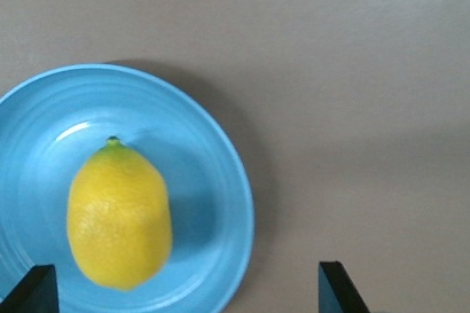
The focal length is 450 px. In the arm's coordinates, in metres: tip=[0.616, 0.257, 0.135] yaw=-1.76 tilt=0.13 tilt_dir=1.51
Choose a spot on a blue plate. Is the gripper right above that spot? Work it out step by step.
Blue plate: at (193, 174)
Spot straight below the gripper: (223, 176)
Offset right in the picture ≈ -0.020 m
Offset up in the picture ≈ -0.001 m
Picture right, in the arm's axes = (cos(yaw), sin(yaw)) = (cos(-1.76), sin(-1.76)) = (-0.188, -0.982)
Picture up, in the arm's axes = (-sin(yaw), cos(yaw)) = (0.982, -0.188)
Move = offset right × picture right + offset up × picture up = -0.020 × (-0.188, -0.982) + (-0.001) × (0.982, -0.188) = (0.003, 0.020) m
New position = tip + move = (0.616, 0.257) + (0.003, 0.020) = (0.619, 0.277) m
Length of the move = √(0.003² + 0.020²) = 0.02022 m
Lined up (within 0.02 m)? 0.02022 ≥ 0.02, so no
